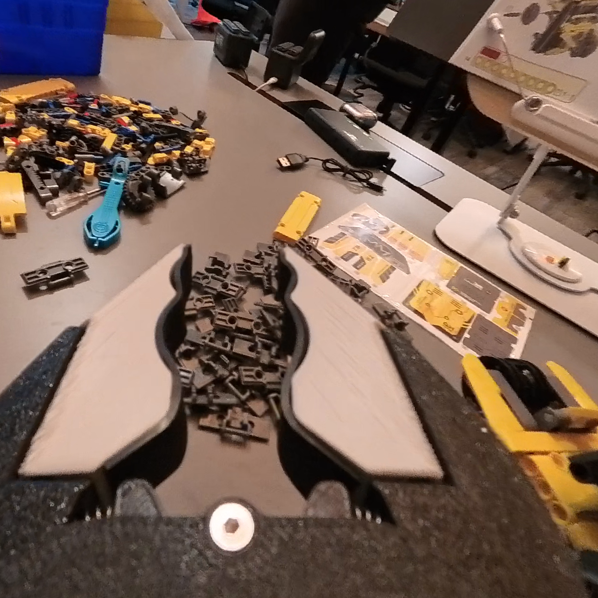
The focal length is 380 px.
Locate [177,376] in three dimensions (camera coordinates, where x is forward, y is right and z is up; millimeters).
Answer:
(77, -27, -16)

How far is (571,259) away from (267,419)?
0.454 m

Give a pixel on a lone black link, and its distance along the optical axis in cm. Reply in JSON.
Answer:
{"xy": [55, 275], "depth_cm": 21.2}

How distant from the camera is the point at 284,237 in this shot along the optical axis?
329 mm

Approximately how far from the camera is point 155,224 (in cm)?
28.8

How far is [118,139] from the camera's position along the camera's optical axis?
34.4cm

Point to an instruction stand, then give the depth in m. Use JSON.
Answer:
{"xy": [579, 32], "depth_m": 0.330}

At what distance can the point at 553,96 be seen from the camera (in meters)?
0.338

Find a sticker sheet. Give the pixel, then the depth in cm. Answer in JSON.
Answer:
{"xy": [423, 275], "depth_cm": 37.3}

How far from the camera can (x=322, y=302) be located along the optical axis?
0.347ft

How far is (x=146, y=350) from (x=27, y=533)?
40mm

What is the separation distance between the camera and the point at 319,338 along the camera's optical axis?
0.093 m

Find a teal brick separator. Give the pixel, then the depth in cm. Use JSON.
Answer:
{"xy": [107, 212], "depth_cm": 26.4}

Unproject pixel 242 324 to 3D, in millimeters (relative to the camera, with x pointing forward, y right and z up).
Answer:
(230, -37, -16)

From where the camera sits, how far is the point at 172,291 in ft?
0.336

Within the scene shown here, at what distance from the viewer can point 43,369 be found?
74 mm
